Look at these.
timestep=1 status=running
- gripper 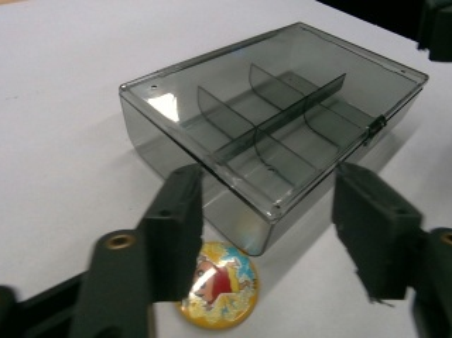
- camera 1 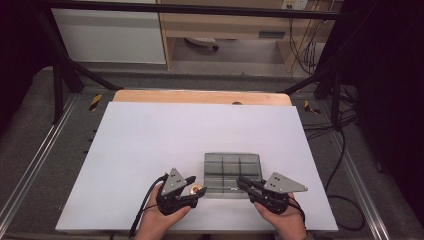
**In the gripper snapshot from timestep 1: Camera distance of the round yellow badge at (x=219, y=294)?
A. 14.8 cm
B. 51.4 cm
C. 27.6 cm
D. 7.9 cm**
A

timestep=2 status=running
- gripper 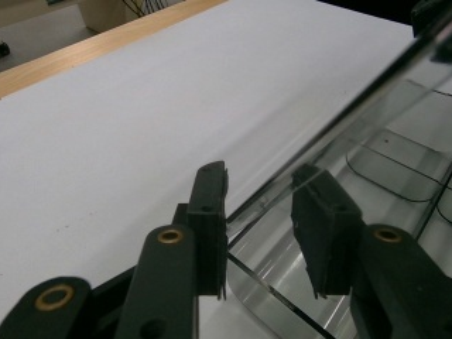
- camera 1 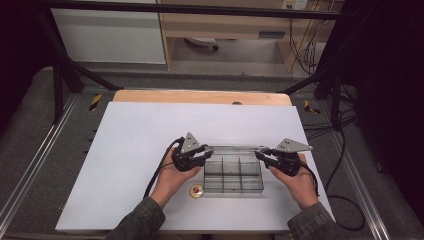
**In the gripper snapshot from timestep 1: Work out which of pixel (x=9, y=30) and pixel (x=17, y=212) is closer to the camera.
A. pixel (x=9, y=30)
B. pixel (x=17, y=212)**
B

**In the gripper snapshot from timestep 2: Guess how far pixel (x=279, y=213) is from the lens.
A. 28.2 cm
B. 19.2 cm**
B

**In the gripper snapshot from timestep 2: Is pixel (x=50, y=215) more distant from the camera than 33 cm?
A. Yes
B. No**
B

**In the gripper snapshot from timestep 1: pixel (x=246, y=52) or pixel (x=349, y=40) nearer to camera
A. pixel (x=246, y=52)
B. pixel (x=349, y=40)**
A

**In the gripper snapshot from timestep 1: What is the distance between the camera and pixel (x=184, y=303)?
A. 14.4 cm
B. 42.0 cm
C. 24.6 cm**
A

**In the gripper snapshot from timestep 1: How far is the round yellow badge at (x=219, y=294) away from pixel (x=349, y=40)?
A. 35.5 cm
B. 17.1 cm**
A

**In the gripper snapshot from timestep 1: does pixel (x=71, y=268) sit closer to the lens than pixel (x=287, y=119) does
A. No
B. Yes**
B

